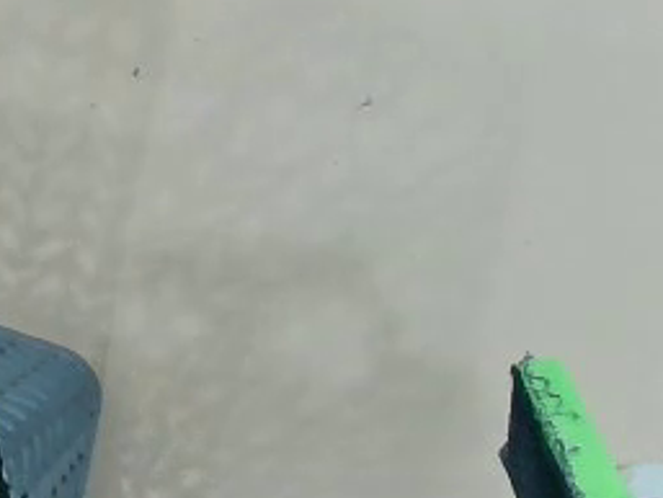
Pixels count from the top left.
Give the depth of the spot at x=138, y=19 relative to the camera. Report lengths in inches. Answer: 12.8
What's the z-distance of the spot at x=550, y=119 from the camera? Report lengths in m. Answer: 0.327
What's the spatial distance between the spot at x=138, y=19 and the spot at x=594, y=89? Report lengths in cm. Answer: 16.7
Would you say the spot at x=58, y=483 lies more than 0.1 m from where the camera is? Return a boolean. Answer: true
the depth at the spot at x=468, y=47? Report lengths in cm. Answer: 32.4
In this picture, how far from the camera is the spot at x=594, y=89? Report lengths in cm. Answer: 32.5
